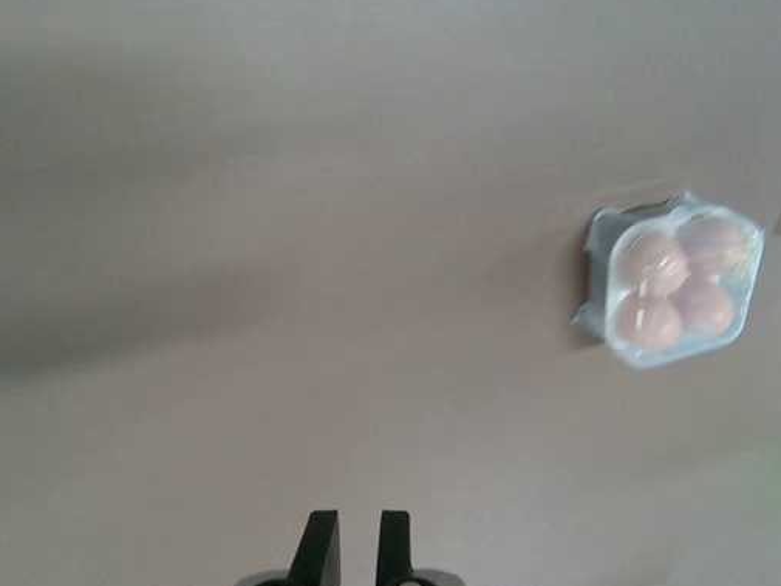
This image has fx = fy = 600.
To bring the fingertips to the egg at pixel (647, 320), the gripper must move 17.8 centimetres right, 4.0 centimetres up and 24.6 centimetres forward.
